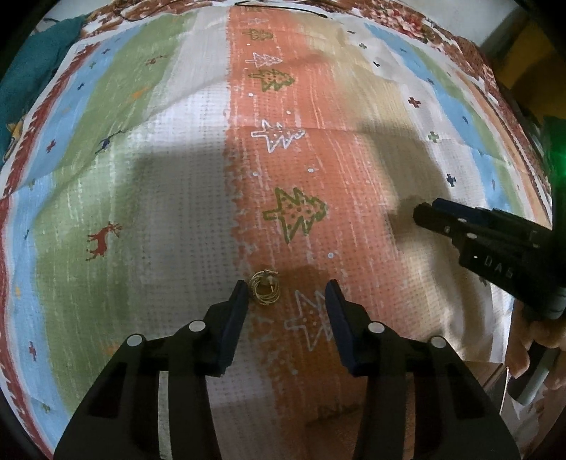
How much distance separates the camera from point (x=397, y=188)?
From where the picture was taken, point (x=397, y=188) is about 0.166 meters away.
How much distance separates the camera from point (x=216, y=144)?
From where the picture was taken, point (x=216, y=144) is about 0.147 meters away.
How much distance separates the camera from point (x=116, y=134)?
From where the picture was taken, point (x=116, y=134) is about 0.121 meters away.
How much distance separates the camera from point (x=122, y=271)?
From where the picture was taken, point (x=122, y=271) is about 0.109 meters away.
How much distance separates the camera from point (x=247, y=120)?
From where the picture was taken, point (x=247, y=120) is about 0.157 meters away.
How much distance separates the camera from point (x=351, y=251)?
From where the picture was taken, point (x=351, y=251) is about 0.142 meters away.
